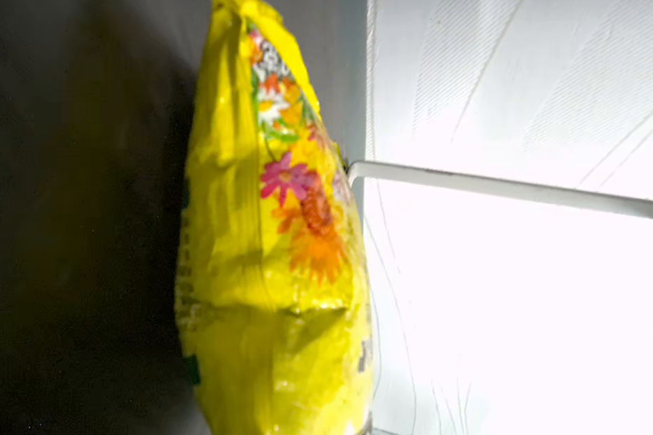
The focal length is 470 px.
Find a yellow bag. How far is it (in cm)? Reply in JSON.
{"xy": [272, 264], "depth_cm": 8.0}
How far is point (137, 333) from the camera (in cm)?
10.3
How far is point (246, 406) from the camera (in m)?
0.075
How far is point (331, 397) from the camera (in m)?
0.079
